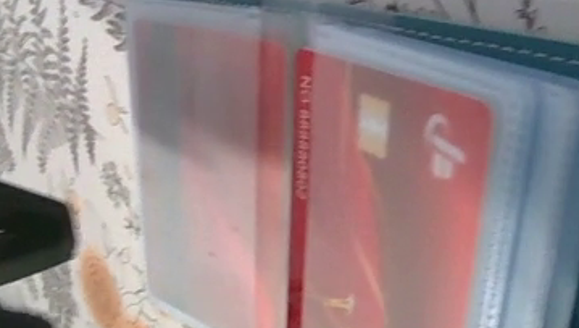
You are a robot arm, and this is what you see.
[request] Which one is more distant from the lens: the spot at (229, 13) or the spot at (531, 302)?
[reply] the spot at (229, 13)
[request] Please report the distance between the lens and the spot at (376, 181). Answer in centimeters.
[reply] approx. 13.0 cm
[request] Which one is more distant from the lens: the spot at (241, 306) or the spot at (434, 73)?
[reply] the spot at (241, 306)
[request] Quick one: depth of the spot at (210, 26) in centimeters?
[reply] approx. 16.7 cm
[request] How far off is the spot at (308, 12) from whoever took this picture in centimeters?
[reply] approx. 15.4 cm
